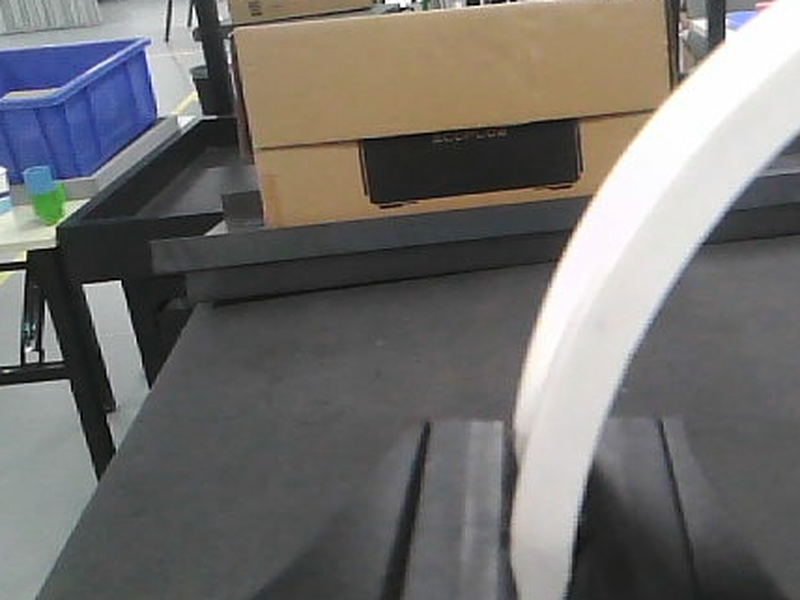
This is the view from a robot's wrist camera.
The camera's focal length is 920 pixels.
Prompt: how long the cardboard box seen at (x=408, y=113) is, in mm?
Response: About 446mm.

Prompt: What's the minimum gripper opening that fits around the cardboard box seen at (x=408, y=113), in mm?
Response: About 213mm.

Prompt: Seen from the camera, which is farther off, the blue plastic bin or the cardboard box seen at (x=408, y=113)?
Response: The blue plastic bin.

